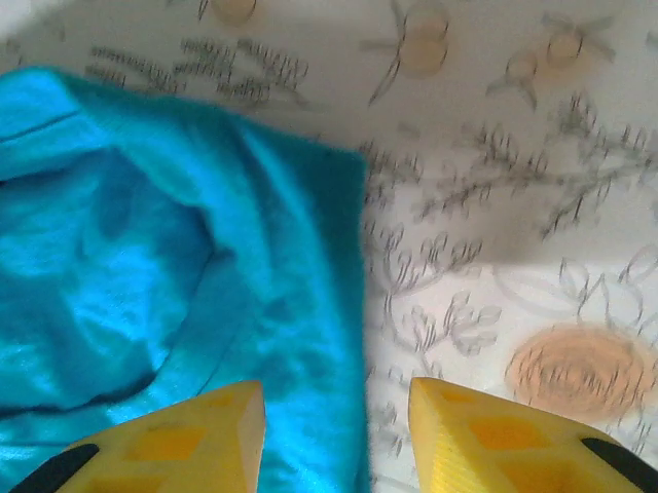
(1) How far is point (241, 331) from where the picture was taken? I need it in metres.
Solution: 0.130
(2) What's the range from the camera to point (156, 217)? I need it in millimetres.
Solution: 123
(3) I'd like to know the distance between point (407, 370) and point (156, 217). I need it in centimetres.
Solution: 9.4
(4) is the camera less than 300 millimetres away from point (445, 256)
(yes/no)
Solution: Yes.
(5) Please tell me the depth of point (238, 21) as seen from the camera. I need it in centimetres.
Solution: 9.9
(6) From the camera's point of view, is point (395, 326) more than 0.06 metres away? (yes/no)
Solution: Yes.
